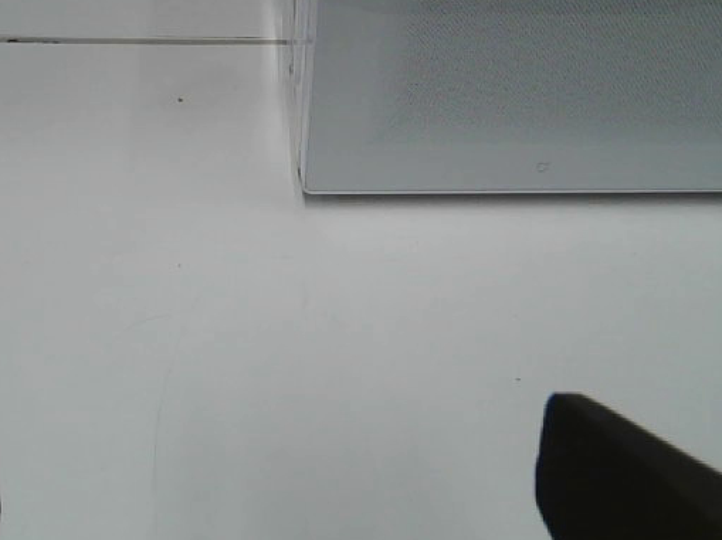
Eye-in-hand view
[request] Guess how far the white box-shaped microwave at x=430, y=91 is from the lens. Give it in cm. Number only.
[reply] 46.6
[request] If the end effector should aim straight at the white box-shaped microwave, what in-plane move is needed in cm? Number only. Count right and down as positive.
[reply] [11.3, -3.7]
